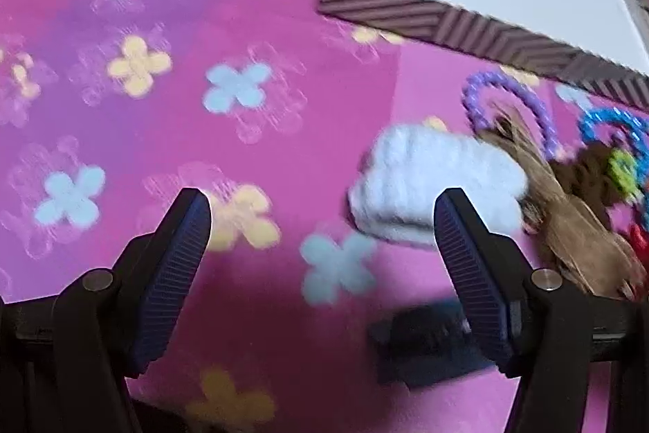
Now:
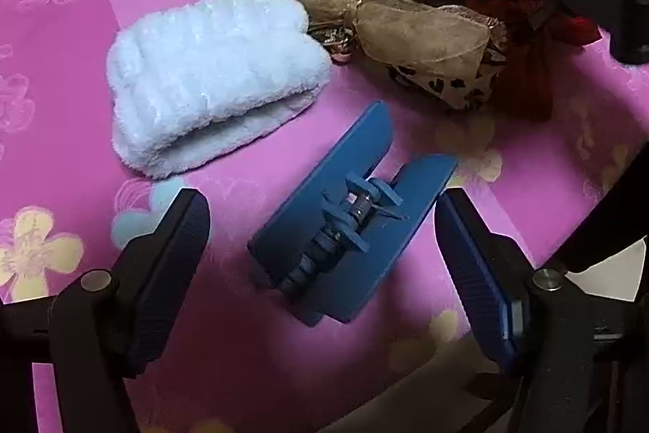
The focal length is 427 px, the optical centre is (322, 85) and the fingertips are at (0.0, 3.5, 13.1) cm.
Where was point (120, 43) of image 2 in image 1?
[396, 132]
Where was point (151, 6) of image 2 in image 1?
[425, 109]
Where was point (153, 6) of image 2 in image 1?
[427, 110]
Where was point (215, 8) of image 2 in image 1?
[472, 150]
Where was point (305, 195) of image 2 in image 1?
[446, 306]
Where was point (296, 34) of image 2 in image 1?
[511, 199]
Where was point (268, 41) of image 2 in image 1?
[492, 193]
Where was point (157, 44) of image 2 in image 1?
[422, 152]
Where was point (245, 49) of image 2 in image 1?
[475, 190]
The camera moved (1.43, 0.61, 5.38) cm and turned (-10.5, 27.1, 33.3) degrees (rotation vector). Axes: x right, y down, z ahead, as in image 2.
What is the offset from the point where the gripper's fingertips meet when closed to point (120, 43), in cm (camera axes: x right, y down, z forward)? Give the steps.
In image 1: (396, 132)
Lens distortion: too large to triangulate
Depth ≈ 13.8 cm
Right of the camera ≈ -7.1 cm
Down from the camera ≈ -1.5 cm
From the fingertips = (right, down, depth) − fingertips = (-7.1, -1.5, 13.8) − (0.0, 3.5, 13.1) = (-7.1, -5.0, 0.7) cm
Would closing now pinch that exact spot? no
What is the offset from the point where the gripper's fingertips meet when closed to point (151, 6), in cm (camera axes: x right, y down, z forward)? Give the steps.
In image 1: (425, 109)
Lens distortion: too large to triangulate
Depth ≈ 19.6 cm
Right of the camera ≈ -8.4 cm
Down from the camera ≈ -3.9 cm
From the fingertips = (right, down, depth) − fingertips = (-8.4, -3.9, 19.6) − (0.0, 3.5, 13.1) = (-8.4, -7.4, 6.5) cm
Would closing now pinch that exact spot? no
